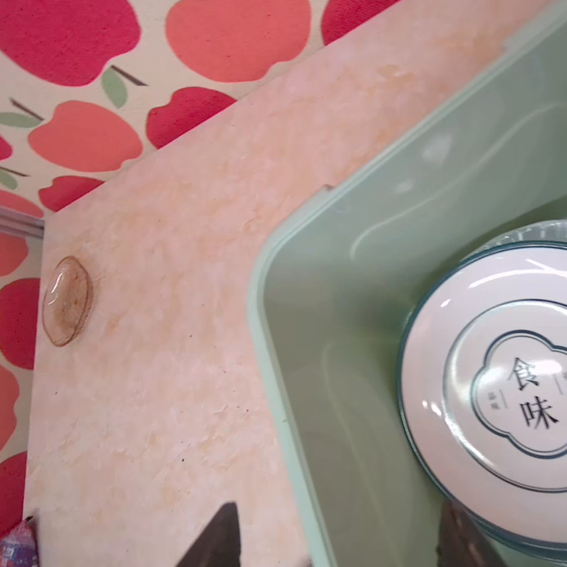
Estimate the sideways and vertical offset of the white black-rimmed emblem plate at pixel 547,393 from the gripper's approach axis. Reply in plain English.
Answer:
Move the gripper 0.14 metres right and 0.06 metres down.
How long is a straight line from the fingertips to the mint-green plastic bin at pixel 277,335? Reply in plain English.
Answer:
It's 0.12 metres.
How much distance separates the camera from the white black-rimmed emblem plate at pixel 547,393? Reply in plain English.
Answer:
Around 0.24 metres.
